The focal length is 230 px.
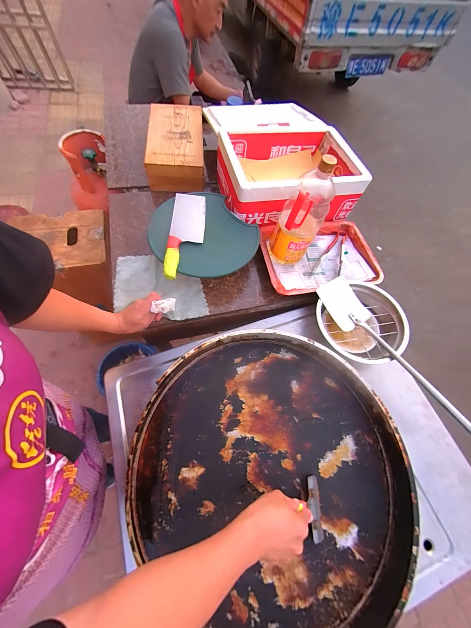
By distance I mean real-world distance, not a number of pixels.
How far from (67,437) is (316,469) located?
472 mm

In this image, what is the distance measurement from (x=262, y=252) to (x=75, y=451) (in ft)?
2.050

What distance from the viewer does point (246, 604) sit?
0.379 m

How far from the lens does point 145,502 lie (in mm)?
433

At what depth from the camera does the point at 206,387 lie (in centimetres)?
52.4

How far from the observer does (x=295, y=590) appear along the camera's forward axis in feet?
1.269

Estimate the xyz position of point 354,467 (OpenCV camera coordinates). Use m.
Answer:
(0.247, 0.319, 0.466)

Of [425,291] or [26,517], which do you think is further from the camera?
[425,291]

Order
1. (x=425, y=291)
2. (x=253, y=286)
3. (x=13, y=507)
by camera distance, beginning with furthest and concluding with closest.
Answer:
1. (x=425, y=291)
2. (x=253, y=286)
3. (x=13, y=507)

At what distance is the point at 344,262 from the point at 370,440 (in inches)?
19.75

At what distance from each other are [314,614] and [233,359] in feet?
1.474

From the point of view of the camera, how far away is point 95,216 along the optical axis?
808mm

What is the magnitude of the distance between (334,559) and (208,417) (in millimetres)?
333

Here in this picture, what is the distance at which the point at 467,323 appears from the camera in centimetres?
159.5

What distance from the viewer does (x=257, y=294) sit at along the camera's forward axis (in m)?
0.658

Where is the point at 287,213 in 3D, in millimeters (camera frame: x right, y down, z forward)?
(151, -292, 657)

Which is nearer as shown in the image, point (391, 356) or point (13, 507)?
point (13, 507)

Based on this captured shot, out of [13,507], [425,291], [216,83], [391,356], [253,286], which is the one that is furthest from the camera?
[425,291]

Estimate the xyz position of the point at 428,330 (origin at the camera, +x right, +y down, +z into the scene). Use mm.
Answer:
(1435, 123, 1672)

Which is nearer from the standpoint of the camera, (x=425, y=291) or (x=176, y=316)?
(x=176, y=316)

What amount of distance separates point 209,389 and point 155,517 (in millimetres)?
247

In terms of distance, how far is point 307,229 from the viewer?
0.586 m

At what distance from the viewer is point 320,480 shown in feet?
1.502
